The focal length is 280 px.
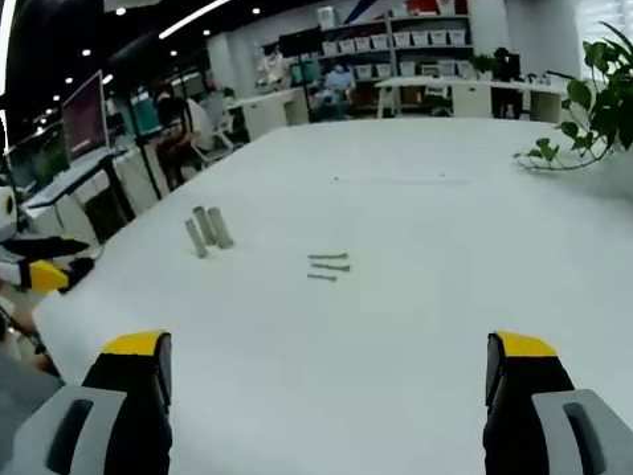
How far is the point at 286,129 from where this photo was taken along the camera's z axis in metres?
1.144

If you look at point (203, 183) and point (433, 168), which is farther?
point (203, 183)

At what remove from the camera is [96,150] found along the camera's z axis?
1.978 ft

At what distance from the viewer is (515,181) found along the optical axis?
434 millimetres

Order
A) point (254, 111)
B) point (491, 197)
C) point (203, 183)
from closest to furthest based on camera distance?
point (491, 197)
point (203, 183)
point (254, 111)

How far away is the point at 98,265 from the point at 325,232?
0.471m

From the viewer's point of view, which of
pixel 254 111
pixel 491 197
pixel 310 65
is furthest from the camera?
pixel 310 65

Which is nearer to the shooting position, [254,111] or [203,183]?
[203,183]

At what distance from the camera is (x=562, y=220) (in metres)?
0.313

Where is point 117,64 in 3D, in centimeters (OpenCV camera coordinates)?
(-143.5, -118.6, 133.6)

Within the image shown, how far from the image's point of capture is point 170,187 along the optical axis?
2.185m

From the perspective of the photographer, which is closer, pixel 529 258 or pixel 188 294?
pixel 529 258

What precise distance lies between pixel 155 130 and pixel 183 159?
1.970ft

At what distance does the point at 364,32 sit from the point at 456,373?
17.646 ft

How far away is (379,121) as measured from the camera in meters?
1.004

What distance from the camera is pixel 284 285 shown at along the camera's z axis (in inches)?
13.34

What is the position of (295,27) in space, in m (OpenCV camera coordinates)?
(-0.419, -4.056, 4.346)

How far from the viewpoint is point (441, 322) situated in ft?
0.812

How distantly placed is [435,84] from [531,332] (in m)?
2.969

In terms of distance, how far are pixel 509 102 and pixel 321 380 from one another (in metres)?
4.055

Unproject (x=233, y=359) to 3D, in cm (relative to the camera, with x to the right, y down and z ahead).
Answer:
(-8.2, 12.3, 25.6)

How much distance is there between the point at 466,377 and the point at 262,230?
0.365 meters

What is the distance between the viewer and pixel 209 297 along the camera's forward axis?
34.0cm
